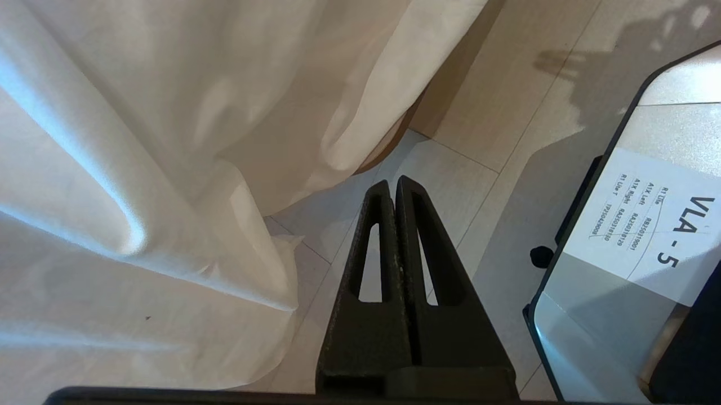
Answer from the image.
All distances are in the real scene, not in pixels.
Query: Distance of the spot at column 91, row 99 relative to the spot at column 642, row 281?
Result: 38.4 cm.
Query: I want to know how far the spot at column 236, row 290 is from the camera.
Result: 20.5 cm.
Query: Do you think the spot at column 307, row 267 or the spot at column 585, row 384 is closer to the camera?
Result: The spot at column 585, row 384.
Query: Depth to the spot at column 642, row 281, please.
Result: 30.4 cm.
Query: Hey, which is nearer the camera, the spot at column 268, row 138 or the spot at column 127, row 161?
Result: The spot at column 127, row 161.
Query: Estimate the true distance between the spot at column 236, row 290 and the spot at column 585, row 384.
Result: 31.6 cm.
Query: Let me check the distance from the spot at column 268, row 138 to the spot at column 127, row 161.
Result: 14.4 cm.
